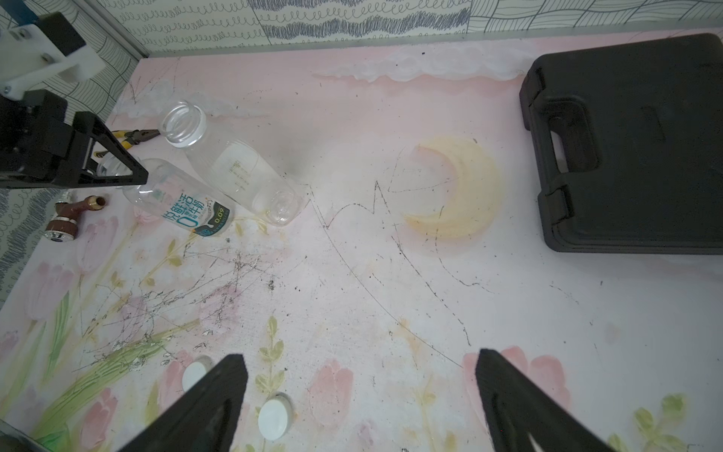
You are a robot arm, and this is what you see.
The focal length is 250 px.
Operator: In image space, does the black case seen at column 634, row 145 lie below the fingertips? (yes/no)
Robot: no
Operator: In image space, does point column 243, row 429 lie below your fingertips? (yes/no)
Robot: yes
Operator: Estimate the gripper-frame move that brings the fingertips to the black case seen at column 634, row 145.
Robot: right: 28.8 cm, up: 3.6 cm, forward: 21.0 cm
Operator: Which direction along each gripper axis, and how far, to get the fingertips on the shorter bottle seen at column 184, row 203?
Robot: left: 23.2 cm, down: 4.2 cm, forward: 24.4 cm
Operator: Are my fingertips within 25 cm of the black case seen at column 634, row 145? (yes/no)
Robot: no
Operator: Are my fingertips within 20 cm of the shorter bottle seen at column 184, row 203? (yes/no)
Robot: no
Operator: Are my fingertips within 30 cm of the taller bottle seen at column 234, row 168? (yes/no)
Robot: yes
